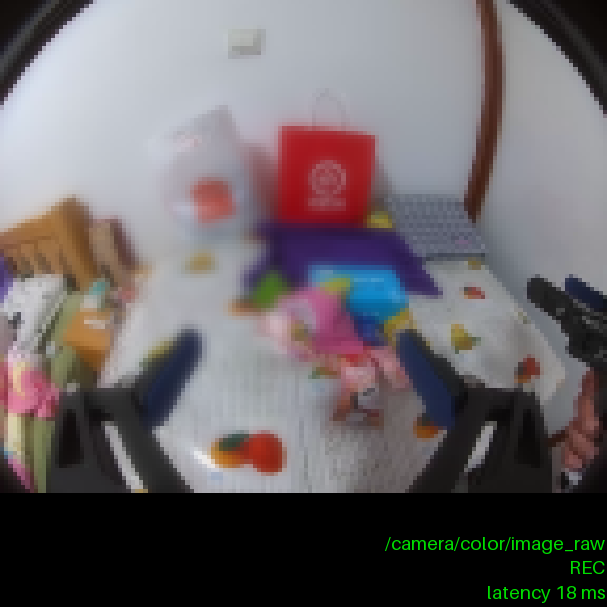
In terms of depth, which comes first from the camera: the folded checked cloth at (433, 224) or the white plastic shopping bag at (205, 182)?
The white plastic shopping bag is the nearer one.
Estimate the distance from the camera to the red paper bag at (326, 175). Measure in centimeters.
51.7 cm, roughly.
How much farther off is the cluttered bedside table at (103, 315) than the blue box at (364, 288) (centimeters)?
by 16.6 cm
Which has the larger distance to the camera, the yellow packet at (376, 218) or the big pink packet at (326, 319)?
That's the yellow packet.
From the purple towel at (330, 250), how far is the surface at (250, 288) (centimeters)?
It comes to 21.9 cm.
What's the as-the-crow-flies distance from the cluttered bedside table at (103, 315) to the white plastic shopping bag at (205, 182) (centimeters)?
I get 52.5 cm.
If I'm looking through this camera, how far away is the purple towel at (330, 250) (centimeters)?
It's about 54.1 cm away.
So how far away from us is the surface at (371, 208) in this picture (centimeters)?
68.4 cm.
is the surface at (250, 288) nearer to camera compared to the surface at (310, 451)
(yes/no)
no
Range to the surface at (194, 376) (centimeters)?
I'd estimate 26.7 cm.
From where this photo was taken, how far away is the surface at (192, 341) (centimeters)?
I'd say 9.6 cm.
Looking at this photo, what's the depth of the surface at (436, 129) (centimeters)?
55.2 cm from the camera.
